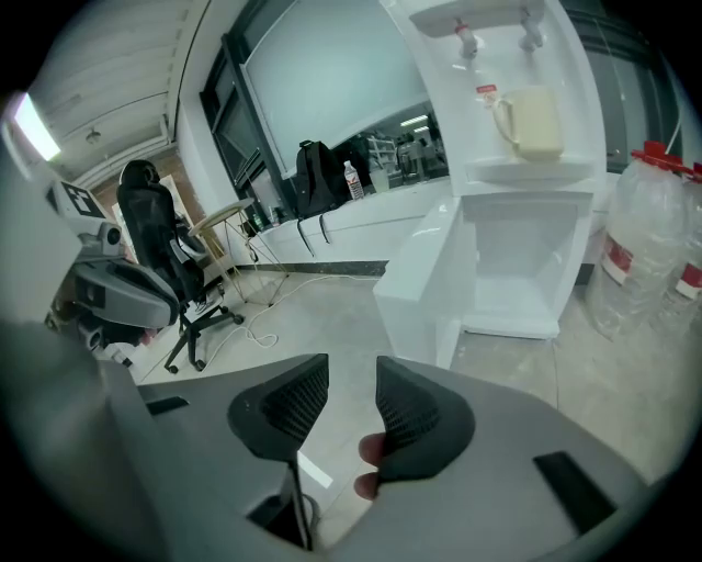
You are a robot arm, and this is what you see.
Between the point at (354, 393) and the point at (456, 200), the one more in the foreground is the point at (456, 200).
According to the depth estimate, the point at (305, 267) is 124 cm from the camera.
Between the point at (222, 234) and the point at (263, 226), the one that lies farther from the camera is the point at (222, 234).
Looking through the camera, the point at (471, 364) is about 35 cm away.
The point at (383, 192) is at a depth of 69 cm.
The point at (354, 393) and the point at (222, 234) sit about 305 cm from each other.
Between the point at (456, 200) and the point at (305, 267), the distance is 113 cm.
